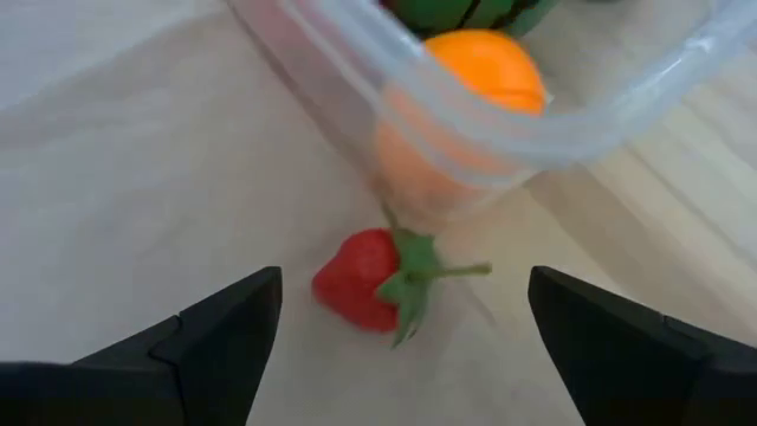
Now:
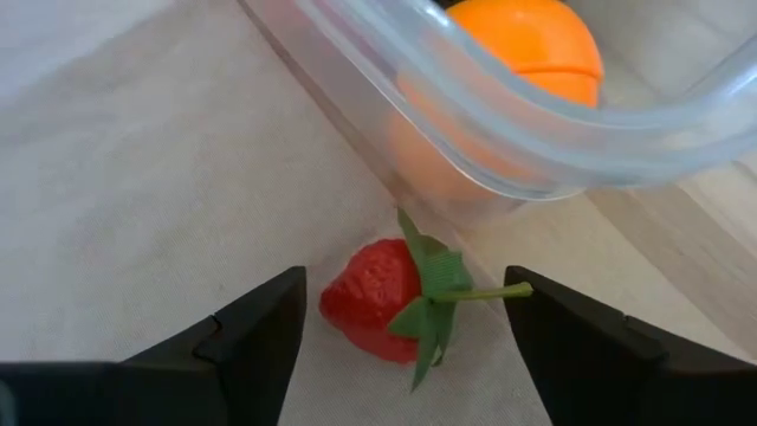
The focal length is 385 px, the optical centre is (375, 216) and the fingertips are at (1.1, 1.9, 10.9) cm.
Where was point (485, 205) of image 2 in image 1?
[457, 198]
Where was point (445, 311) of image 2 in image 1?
[423, 282]
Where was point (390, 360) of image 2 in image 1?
[374, 327]
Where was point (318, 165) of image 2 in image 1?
[311, 167]
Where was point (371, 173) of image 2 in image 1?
[358, 174]
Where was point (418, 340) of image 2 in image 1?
[398, 306]
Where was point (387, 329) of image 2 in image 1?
[371, 300]
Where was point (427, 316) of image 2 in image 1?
[405, 287]
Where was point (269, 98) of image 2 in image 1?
[266, 108]
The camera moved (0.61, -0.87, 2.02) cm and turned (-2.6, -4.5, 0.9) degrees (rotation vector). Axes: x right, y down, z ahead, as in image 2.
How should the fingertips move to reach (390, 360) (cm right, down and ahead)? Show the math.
Match in image 1: (374, 327)
Lens distortion: small
With the camera's turn undone = (374, 327) rotated by (2.6, 4.5, -0.9) degrees = (406, 308)
Shift in y = 308 - 360 = -52 px
Pixels from centre = 308 - 216 = 92 px
Depth = (focal length * move down - pixels from centre * move ahead) / shift = (385 * (-0.87) - 92 * 2.02) / (-52) = (-334.95 - 185.84) / (-52) = -520.79 / (-52) = 10.0 cm
Right of the camera = (x - centre x) * depth / focal length = (390 - 375) * 10.0 / 385 = 0.4 cm
Down from the camera = (y - centre y) * depth / focal length = (360 - 216) * 10.0 / 385 = 3.7 cm
Offset = (right, down, depth) - fingertips = (0.4, 3.7, 10.0) - (1.1, 1.9, 10.9) = (-0.7, 1.8, -0.9) cm
Between the fingers? maybe
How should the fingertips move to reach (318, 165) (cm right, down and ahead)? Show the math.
Match in image 1: (311, 167)
Lens distortion: small
With the camera's turn undone = (311, 167) rotated by (2.6, 4.5, -0.9) degrees = (341, 150)
Shift in x = 341 - 318 = 23 px
Pixels from centre = 341 - 375 = -34 px
Depth = (focal length * move right - pixels from centre * move ahead) / shift = (385 * 0.61 - (-34) * 2.02) / 23 = (234.85 - (-68.68)) / 23 = 303.53 / 23 = 13.2 cm
Right of the camera = (x - centre x) * depth / focal length = (318 - 375) * 13.2 / 385 = -2.0 cm
Down from the camera = (y - centre y) * depth / focal length = (165 - 216) * 13.2 / 385 = -1.7 cm
Offset = (right, down, depth) - fingertips = (-2.0, -1.7, 13.2) - (1.1, 1.9, 10.9) = (-3.1, -3.6, 2.3) cm
Between the fingers? no
